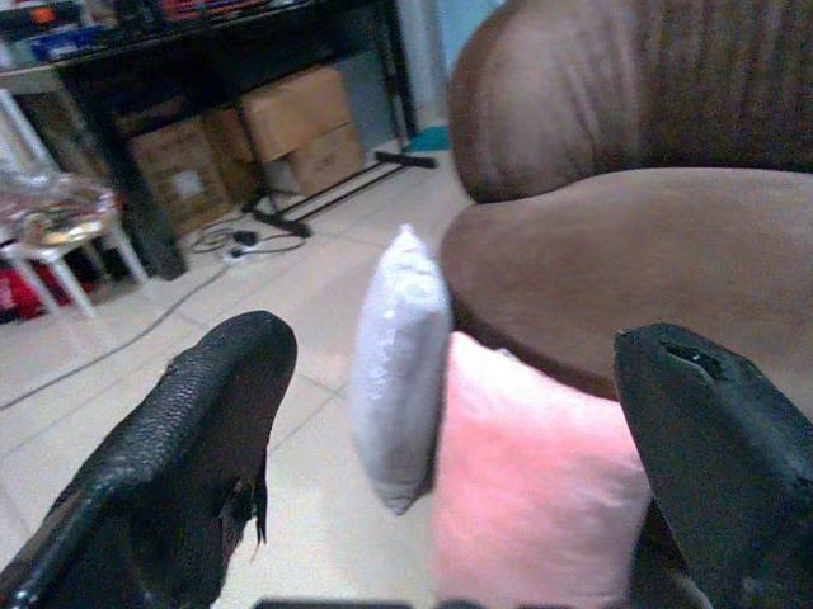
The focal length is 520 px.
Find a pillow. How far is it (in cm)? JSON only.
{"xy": [402, 341], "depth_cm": 72.3}
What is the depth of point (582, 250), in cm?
67.1
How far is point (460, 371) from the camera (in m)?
0.640
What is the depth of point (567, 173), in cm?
90.7
